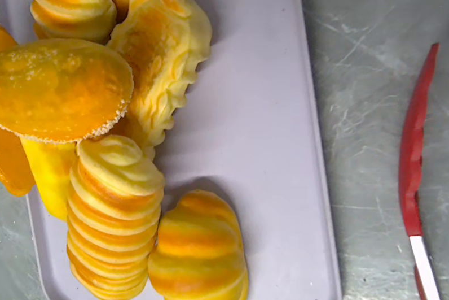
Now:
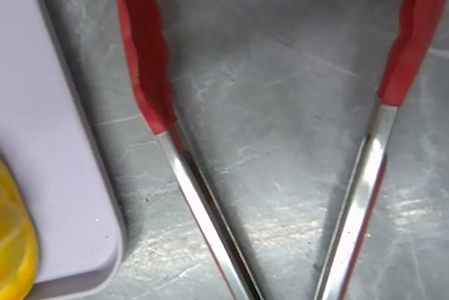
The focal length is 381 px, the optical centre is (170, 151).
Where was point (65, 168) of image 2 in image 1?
[291, 233]
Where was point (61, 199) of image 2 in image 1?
[281, 257]
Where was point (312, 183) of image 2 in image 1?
out of view
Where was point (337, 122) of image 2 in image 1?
out of view
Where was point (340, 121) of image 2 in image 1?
out of view
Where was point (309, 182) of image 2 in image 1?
out of view
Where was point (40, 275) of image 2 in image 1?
out of view
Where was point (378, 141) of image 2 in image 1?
out of view
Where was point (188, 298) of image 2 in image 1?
out of view
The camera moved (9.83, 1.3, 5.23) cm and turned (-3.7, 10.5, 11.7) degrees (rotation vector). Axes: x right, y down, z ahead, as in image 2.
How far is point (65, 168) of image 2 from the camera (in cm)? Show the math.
Same point in image 1: (291, 233)
Lens distortion: small
With the camera's turn undone = (291, 233) rotated by (3.7, -10.5, -11.7) degrees = (228, 187)
Shift in x = 228 − 65 = 163 px
Pixels from centre = 228 − 170 = 58 px
Depth = (focal length × move right − pixels from centre × move ahead) ÷ shift = (381 × 9.83 − 58 × 5.23) ÷ 163 = (3745.23 − 303.34) ÷ 163 = 3441.89 ÷ 163 = 21.1 cm
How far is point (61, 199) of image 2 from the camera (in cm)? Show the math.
Same point in image 1: (281, 257)
Lens distortion: small, but non-square pixels can throw off triangulation
Estimated depth ≈ 21.6 cm
